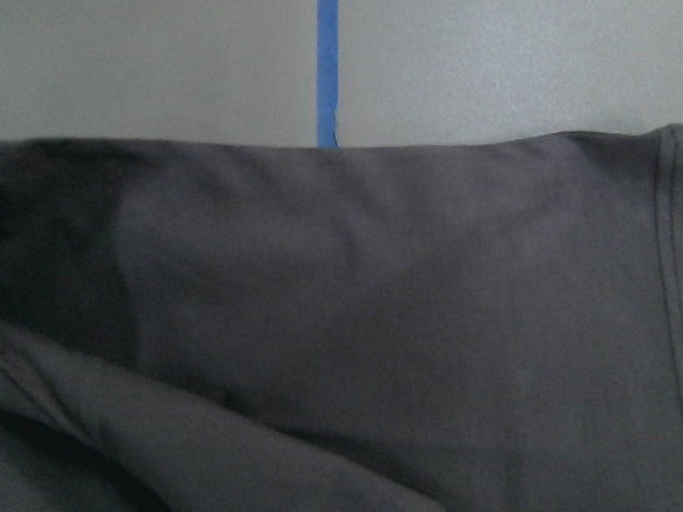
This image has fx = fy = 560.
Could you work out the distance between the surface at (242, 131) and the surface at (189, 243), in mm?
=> Straight line: 58mm.
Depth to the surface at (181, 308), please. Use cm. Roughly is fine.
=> 24cm, roughly.
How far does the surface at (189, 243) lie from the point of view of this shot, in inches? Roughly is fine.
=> Roughly 10in from the viewpoint.
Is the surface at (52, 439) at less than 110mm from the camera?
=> no
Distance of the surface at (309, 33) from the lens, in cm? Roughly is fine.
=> It's about 27cm away.
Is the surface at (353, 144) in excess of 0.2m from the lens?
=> yes
